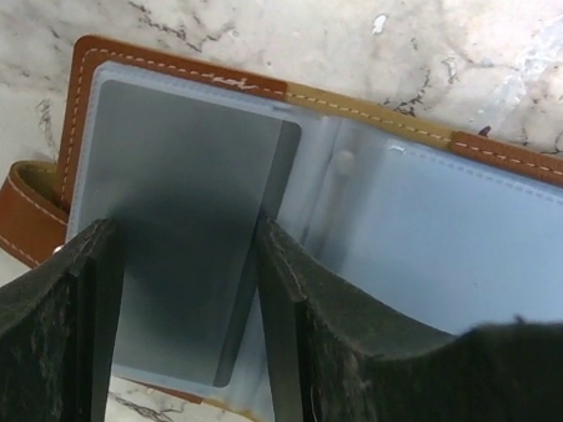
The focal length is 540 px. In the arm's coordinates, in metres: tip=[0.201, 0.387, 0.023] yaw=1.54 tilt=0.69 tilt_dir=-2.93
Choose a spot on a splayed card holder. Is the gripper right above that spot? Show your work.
Splayed card holder: at (481, 231)
Where the gripper would land: (188, 230)
Gap right in the image ≈ 0.074 m
Gap up in the image ≈ 0.005 m
Image right, in the arm's axes = (cos(yaw), sin(yaw)) = (cos(1.54), sin(1.54)) = (0.031, 1.000)
Image up, in the arm's axes = (-sin(yaw), cos(yaw)) = (-1.000, 0.031)
Move = gap right * image right + gap up * image up = 0.074 * (0.031, 1.000) + 0.005 * (-1.000, 0.031) = (-0.003, 0.074) m
Goal = tip + move = (0.201, 0.387) + (-0.003, 0.074) = (0.198, 0.461) m
Distance to move = sqrt((-0.003)^2 + 0.074^2) = 0.074 m
Lined up (within 0.02 m)? 0.074 >= 0.02, so no
